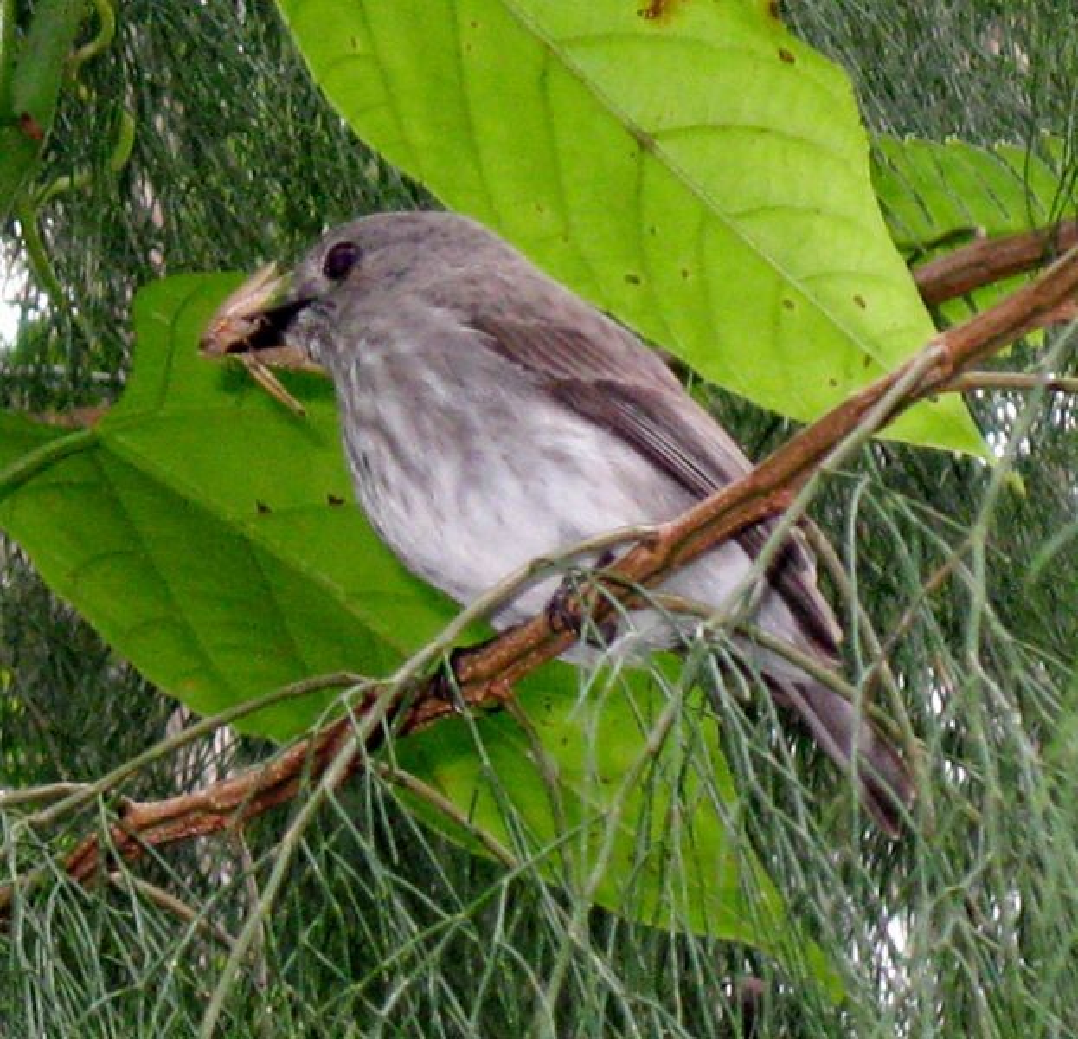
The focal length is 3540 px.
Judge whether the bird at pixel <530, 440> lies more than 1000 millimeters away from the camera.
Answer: No.
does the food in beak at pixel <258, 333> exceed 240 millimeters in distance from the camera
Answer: Yes.
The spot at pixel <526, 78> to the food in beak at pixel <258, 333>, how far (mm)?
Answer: 123 millimeters.
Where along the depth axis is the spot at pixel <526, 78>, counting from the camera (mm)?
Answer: 447 millimeters.
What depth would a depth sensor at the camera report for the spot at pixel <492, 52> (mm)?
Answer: 448 millimeters.
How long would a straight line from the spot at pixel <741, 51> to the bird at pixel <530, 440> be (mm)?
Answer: 128 millimeters.
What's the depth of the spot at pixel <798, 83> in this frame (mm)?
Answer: 437 millimeters.
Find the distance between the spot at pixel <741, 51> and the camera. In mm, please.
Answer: 441 millimeters.
